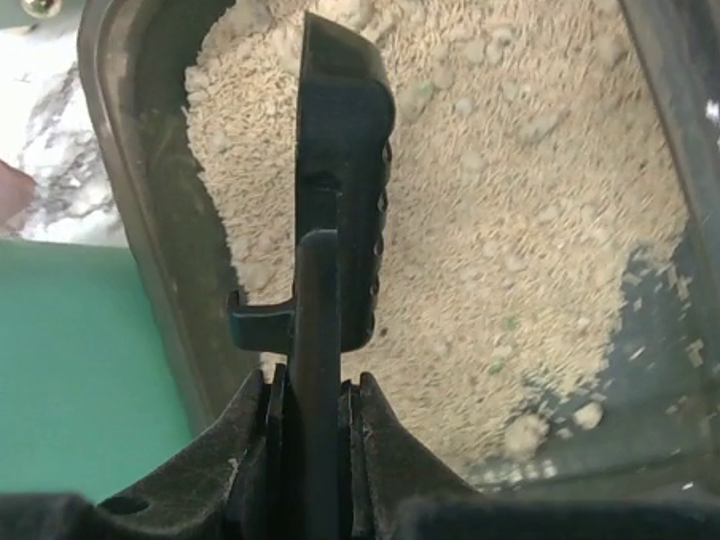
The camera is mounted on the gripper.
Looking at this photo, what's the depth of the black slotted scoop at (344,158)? Its depth is about 17.3 cm.
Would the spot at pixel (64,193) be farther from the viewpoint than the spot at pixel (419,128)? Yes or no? yes
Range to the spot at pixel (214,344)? Around 31.6 cm.
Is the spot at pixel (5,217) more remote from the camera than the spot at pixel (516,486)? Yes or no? no
